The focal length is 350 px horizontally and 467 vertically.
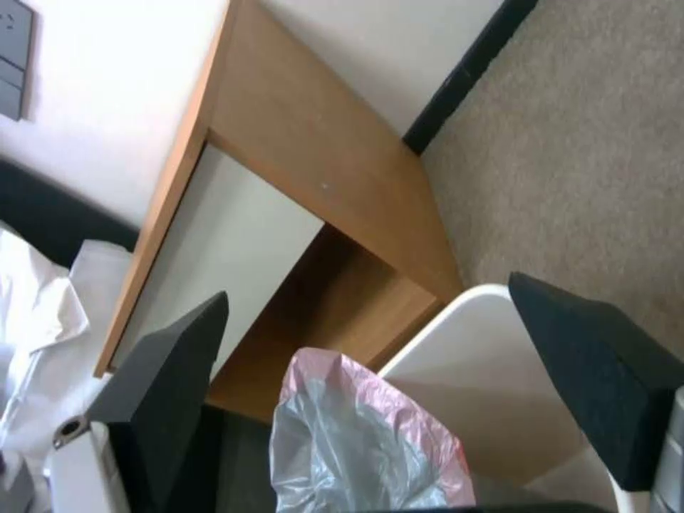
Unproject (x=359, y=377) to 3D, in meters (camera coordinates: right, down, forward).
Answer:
(0.013, 0.076, 0.289)

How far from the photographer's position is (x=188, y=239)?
0.402 meters

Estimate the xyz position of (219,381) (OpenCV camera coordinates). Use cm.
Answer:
(-22.9, 17.3, 63.6)

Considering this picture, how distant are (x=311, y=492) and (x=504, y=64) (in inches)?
25.49

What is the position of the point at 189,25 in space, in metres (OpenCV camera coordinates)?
(-0.259, -0.293, 0.581)

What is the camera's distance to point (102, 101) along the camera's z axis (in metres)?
0.633

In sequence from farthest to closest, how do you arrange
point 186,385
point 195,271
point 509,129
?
point 509,129, point 195,271, point 186,385

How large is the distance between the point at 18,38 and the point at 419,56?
0.684m

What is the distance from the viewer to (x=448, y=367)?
0.933ft

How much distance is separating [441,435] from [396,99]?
566 mm

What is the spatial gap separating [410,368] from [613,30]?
51.9 cm

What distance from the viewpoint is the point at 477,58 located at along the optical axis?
0.672m

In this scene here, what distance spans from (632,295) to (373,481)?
359mm

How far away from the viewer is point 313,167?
43.3 cm

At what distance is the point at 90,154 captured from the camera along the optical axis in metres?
0.684

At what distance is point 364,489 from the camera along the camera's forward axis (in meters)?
0.266

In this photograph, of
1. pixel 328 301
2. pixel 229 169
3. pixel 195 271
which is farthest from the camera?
pixel 328 301

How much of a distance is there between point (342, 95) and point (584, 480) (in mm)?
549

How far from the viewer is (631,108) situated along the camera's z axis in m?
0.460

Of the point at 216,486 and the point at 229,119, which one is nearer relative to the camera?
the point at 229,119

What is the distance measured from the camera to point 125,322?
1.473ft

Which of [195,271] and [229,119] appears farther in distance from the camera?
[195,271]
